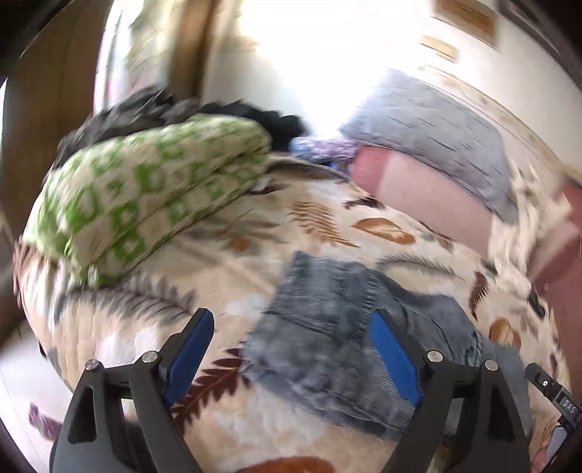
Which one is closer up, point (164, 136) or point (196, 339)? Answer: Point (196, 339)
Compute the depth of the leaf-patterned bedspread at (226, 255) in camera coordinates. Roughly is fine. Answer: 28 cm
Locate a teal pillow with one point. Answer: The camera can't see the teal pillow from here.
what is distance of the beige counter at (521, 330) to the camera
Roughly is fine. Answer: This photo doesn't show any beige counter.
distance from camera to the green-and-cream folded quilt at (146, 197)? Roughly is fine. Answer: 22 cm
